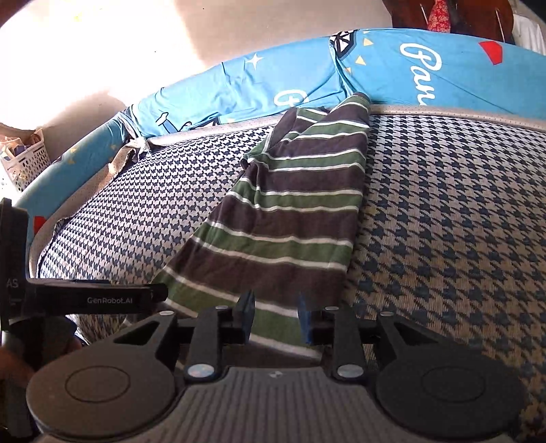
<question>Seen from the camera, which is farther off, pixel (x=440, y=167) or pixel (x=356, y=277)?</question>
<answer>pixel (x=440, y=167)</answer>
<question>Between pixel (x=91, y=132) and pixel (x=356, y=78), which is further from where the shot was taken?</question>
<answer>pixel (x=91, y=132)</answer>
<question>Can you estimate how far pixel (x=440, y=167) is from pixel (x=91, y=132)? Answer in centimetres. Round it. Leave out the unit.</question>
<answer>90</answer>
